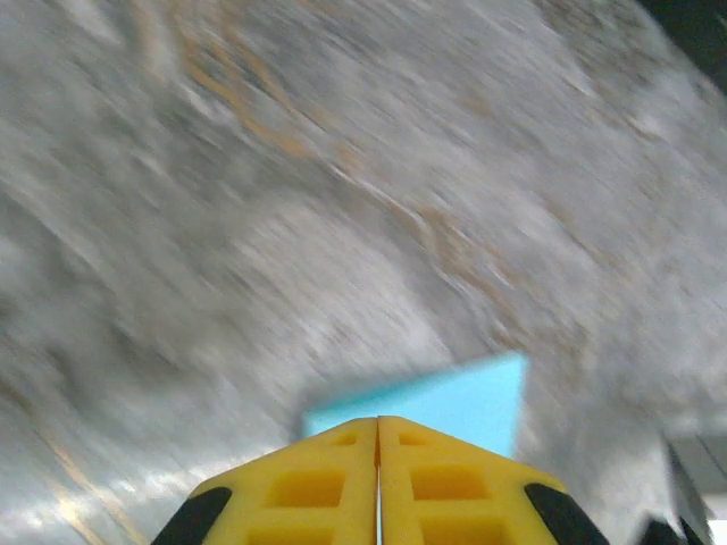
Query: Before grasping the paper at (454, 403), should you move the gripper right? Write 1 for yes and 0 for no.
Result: 1
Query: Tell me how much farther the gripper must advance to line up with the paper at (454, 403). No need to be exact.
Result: Close to 2 in.
